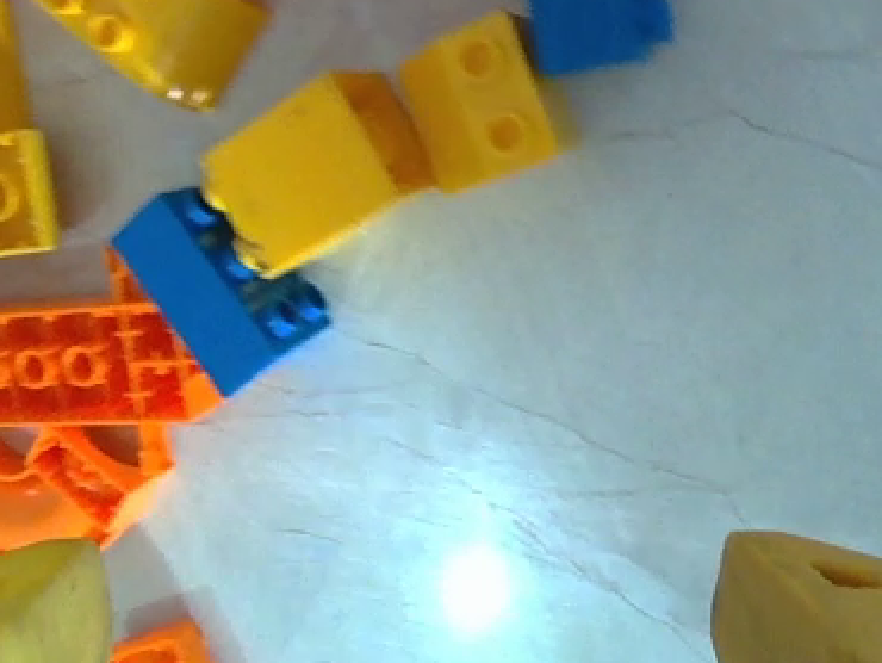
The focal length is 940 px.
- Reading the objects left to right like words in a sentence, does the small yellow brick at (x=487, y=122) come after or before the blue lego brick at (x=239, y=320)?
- after
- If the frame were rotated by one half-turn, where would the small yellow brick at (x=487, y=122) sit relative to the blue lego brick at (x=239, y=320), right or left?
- left
